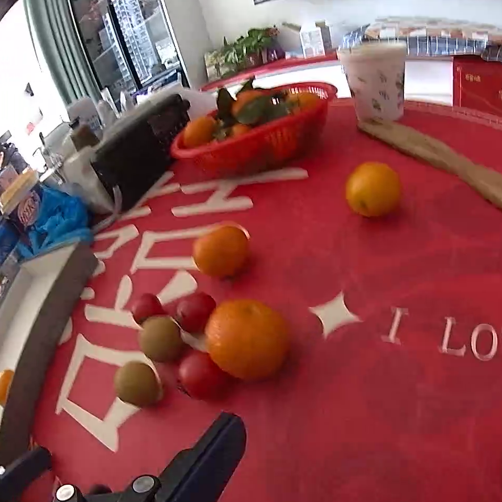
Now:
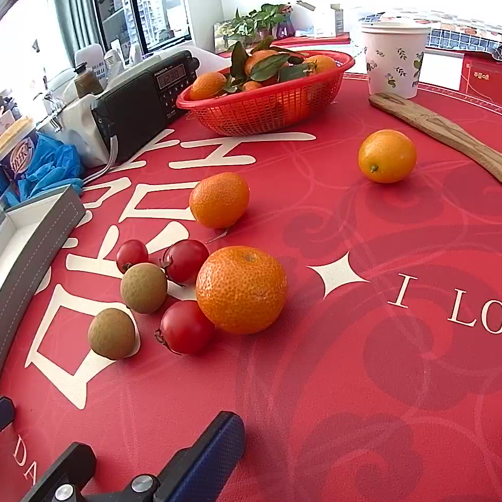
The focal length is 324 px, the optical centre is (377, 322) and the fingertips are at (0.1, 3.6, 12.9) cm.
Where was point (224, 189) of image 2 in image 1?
[223, 244]
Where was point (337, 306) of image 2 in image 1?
[336, 346]
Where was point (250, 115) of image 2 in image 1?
[242, 158]
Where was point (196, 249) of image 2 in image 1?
[204, 302]
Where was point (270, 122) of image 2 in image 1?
[262, 162]
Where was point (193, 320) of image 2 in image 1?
[207, 369]
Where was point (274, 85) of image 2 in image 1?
[261, 127]
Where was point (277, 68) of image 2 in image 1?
[262, 109]
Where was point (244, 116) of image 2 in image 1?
[237, 160]
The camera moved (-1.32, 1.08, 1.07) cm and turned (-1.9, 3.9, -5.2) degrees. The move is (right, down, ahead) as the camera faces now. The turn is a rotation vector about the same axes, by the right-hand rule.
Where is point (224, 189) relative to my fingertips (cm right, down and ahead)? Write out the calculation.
In image 1: (223, 244)
Lens distortion: too large to triangulate
Depth by eye: about 14.7 cm
Right of the camera: about -8.1 cm
Down from the camera: about -7.0 cm
From the fingertips = (right, down, depth) - fingertips = (-8.1, -7.0, 14.7) - (0.1, 3.6, 12.9) = (-8.2, -10.6, 1.8) cm
If I closed now, would that point be between the fingertips? no
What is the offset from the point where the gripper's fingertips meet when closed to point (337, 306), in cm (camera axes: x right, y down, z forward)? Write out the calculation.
In image 1: (336, 346)
Lens distortion: small
Corrected for the turn = (336, 346) rotated by (1.9, -3.9, 5.2) degrees = (312, 331)
Parallax in x = 312 - 337 = -25 px
Pixels from centre = 312 - 377 = -65 px
Depth = (focal length * move right - pixels from centre * move ahead) / parallax = (324 * (-1.32) - (-65) * 1.07) / (-25) = (-427.68 - (-69.55)) / (-25) = -358.13 / (-25) = 14.3 cm
Right of the camera = (x - centre x) * depth / focal length = (337 - 377) * 14.3 / 324 = -1.8 cm
Down from the camera = (y - centre y) * depth / focal length = (306 - 322) * 14.3 / 324 = -0.7 cm
From the fingertips = (right, down, depth) - fingertips = (-1.8, -0.7, 14.3) - (0.1, 3.6, 12.9) = (-1.9, -4.3, 1.4) cm
If I closed now, would that point be between the fingertips? no
